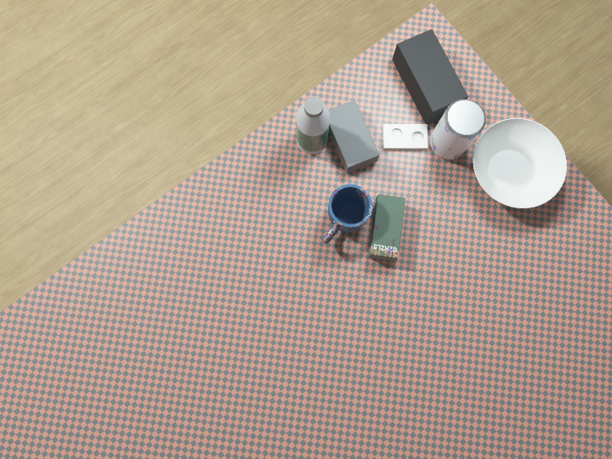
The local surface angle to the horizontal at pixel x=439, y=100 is 0°.
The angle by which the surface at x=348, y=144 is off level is 0°.
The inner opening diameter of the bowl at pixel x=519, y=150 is 6.1 inches.
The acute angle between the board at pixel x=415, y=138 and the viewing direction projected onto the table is 87°.
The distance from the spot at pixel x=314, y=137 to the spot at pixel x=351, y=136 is 3.5 inches.
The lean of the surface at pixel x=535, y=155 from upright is 43°.
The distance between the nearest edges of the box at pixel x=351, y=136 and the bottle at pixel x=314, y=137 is 0.2 inches.
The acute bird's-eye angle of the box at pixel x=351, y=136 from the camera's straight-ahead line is 25°.
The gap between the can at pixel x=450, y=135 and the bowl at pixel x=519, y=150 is 0.3 inches.
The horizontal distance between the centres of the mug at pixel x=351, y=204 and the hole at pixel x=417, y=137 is 7.4 inches.
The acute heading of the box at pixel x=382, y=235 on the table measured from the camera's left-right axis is 82°.
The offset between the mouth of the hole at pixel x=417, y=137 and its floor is 0.3 inches.
